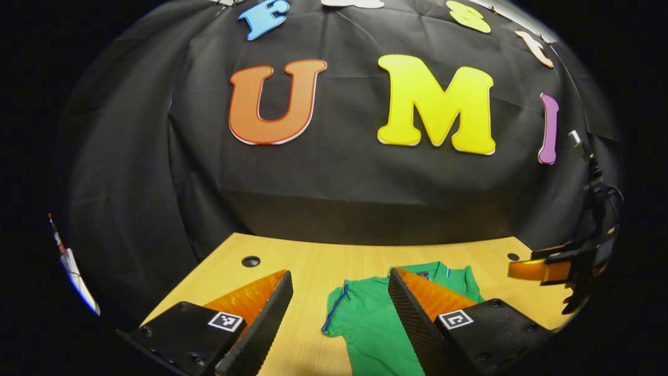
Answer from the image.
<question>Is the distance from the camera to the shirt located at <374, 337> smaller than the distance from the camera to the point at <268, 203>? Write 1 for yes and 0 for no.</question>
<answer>1</answer>
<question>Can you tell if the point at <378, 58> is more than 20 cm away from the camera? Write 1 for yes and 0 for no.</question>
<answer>1</answer>
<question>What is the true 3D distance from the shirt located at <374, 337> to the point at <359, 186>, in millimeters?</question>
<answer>Around 398 mm.</answer>
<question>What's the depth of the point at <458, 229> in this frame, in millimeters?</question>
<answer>Its depth is about 512 mm.</answer>
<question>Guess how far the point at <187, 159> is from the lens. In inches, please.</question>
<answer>Roughly 19.9 in.</answer>
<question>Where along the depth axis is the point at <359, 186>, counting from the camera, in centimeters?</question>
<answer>About 50.1 cm from the camera.</answer>
